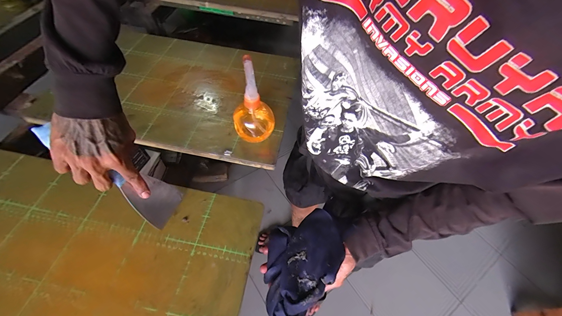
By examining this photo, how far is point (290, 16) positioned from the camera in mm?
853

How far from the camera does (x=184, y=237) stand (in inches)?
16.52

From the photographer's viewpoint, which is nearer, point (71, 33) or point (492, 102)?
point (492, 102)

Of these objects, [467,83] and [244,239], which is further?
[244,239]

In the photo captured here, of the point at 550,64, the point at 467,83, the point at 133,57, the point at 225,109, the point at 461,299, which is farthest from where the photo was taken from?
the point at 461,299

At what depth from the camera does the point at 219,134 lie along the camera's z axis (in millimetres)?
554

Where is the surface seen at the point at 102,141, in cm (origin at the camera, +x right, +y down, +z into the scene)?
(-23.2, -2.2, 31.5)

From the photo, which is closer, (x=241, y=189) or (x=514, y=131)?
(x=514, y=131)

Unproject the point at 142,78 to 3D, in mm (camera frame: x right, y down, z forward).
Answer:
(-366, -209, 638)

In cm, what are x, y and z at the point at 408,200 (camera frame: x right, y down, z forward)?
(21.7, 7.2, 41.1)

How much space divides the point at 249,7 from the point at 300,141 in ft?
1.986

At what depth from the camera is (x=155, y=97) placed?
60.1cm

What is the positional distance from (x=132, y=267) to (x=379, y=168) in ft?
1.406

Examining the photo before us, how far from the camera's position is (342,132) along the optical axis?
411mm

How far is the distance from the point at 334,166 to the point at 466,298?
4.069 feet

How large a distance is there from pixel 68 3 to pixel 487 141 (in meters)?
0.448

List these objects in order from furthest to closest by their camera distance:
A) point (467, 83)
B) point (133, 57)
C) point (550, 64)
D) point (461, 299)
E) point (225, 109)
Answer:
point (461, 299) → point (133, 57) → point (225, 109) → point (467, 83) → point (550, 64)

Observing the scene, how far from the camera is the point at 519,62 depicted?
0.568 feet

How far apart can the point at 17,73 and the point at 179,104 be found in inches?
15.67

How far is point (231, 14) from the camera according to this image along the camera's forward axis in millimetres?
921

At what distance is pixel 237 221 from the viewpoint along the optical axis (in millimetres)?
444

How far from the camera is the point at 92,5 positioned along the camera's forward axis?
0.867 feet

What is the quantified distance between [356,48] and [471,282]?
145.1 cm
